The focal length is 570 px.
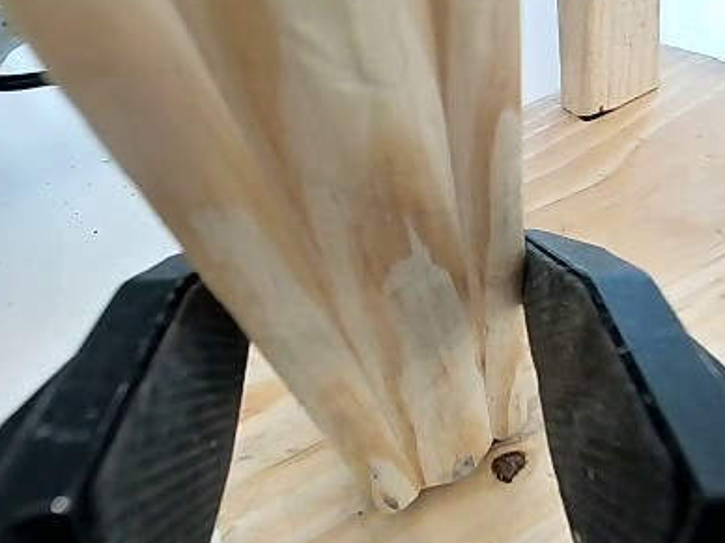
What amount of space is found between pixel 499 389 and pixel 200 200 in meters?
0.07

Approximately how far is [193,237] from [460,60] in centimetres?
3.7

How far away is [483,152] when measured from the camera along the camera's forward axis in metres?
0.07

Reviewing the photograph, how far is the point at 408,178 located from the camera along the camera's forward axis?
0.224ft

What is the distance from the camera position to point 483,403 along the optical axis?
11.0 cm

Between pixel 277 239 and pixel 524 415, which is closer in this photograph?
pixel 277 239

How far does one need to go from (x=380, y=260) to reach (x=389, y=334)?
0.051 ft

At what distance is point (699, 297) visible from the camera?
15.8 cm

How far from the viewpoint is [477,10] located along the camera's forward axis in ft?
0.20

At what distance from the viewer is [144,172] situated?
2.35 inches

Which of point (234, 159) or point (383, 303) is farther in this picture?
point (383, 303)

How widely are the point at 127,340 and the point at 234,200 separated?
0.02m

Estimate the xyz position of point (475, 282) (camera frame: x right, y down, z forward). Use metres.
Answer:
(0.017, 0.002, 0.086)

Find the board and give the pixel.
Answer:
[703, 234]

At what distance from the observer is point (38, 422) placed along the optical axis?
6.1 centimetres

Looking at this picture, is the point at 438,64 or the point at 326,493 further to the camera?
the point at 326,493

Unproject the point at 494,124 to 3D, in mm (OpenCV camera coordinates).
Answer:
(17, -19, 70)

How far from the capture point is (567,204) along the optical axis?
8.08 inches
